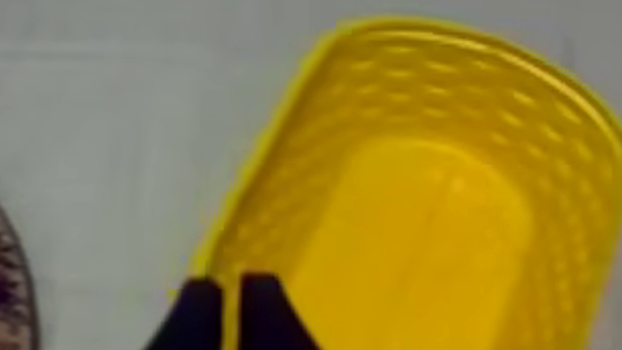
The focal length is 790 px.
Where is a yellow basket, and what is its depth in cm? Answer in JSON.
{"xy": [425, 208], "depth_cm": 46.9}
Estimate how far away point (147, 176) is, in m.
0.500
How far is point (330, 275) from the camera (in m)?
0.454
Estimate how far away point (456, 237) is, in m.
0.460
